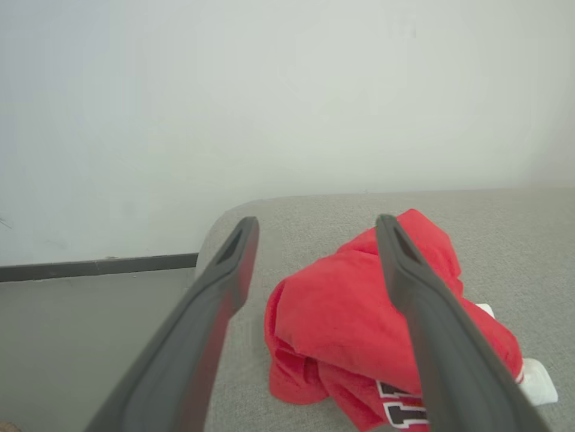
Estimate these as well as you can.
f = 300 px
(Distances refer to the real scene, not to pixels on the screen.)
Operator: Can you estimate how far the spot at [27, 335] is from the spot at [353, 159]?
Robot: 82.4 cm
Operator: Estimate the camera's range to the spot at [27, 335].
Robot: 62.3 cm
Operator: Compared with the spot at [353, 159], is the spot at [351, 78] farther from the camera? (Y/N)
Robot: N
